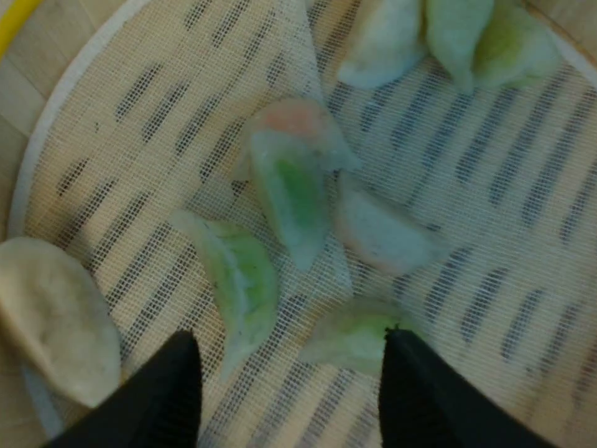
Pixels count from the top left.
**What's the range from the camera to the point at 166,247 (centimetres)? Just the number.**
20.4

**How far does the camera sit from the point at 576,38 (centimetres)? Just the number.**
22.7

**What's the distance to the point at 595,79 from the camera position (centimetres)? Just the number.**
22.5

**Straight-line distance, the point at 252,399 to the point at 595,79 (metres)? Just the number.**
0.179

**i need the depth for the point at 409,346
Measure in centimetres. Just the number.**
10.5

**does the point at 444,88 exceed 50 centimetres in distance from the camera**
nope

